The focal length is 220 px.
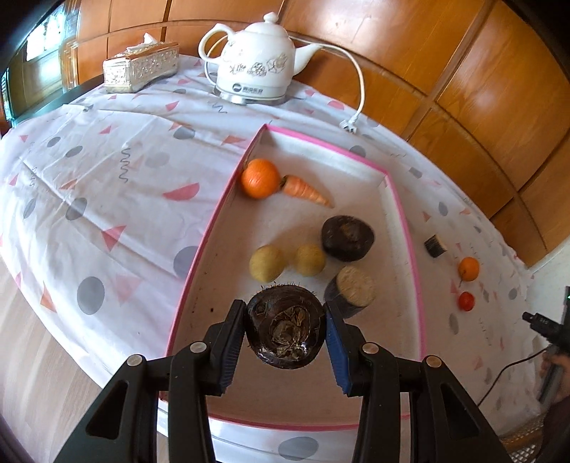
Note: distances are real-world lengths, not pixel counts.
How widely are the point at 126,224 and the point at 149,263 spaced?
0.160 ft

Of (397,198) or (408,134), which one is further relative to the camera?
(408,134)

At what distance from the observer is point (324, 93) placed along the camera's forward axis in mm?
414

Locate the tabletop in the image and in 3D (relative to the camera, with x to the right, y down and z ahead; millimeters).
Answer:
(107, 185), at (-190, -68, 173)

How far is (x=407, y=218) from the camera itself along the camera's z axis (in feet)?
0.958

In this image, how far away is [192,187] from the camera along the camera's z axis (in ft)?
0.668

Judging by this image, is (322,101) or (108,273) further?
(322,101)

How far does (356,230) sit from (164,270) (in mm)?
164

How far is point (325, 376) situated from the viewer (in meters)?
0.141

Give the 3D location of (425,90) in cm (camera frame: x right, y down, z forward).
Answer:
(31.4, -34.8, 31.0)

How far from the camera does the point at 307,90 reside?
0.400m

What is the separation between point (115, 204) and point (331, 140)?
0.304 m

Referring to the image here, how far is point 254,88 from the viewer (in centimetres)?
31.7

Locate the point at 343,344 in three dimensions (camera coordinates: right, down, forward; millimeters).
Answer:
(23, 37, 77)

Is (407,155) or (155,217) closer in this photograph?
(155,217)

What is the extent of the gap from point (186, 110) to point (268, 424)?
1.324 feet

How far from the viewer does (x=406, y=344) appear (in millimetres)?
164

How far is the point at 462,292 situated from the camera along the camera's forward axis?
25.7cm
